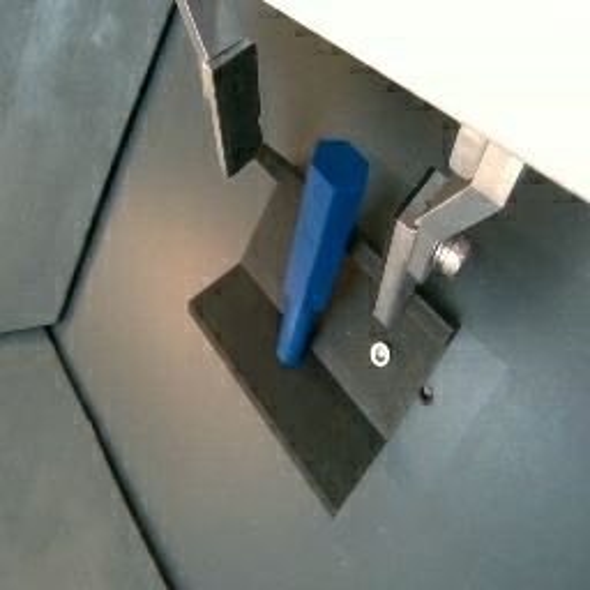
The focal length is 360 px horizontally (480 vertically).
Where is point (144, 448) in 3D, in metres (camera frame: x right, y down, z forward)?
(-0.114, 0.091, 0.282)

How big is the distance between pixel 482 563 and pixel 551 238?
0.117 meters

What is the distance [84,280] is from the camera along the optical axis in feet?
1.067

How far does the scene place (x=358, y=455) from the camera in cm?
17.9

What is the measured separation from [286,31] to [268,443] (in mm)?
197

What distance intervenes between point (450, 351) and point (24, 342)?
368 millimetres

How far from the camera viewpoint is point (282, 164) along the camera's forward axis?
0.563ft

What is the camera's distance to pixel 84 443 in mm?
300

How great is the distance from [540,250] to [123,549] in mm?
304

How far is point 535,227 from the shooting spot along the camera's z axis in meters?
0.161

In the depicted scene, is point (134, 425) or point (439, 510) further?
point (134, 425)

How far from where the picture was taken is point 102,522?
0.897 feet

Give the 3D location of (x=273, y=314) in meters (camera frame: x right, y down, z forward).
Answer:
(-0.009, 0.009, 0.215)

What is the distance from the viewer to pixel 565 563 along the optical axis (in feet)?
0.503

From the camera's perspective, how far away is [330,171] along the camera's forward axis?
12.2cm

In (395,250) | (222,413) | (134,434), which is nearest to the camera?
(395,250)

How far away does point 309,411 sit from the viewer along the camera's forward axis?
0.615ft

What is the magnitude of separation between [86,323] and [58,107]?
13.7cm

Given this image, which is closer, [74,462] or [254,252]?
[254,252]

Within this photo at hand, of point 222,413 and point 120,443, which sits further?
point 120,443

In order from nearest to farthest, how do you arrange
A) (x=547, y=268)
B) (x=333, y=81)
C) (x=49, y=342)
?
(x=547, y=268) → (x=333, y=81) → (x=49, y=342)

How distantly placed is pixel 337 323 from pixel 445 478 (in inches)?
3.11

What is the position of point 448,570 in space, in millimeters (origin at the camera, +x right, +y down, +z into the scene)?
(79, 102, 175)
